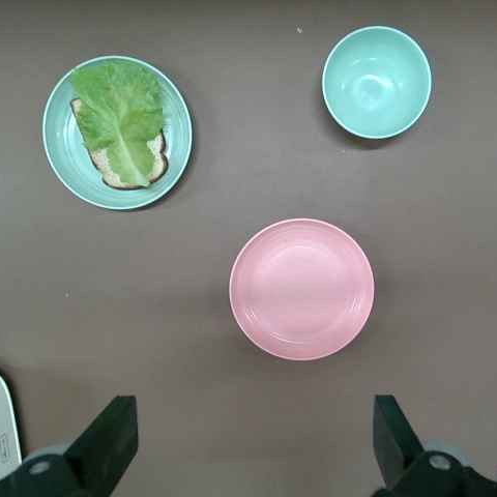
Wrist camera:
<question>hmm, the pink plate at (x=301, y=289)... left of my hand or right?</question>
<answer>Right for the pink plate at (x=301, y=289).</answer>
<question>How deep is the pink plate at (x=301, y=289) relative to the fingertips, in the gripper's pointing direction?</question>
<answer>About 40.4 cm along the axis.</answer>
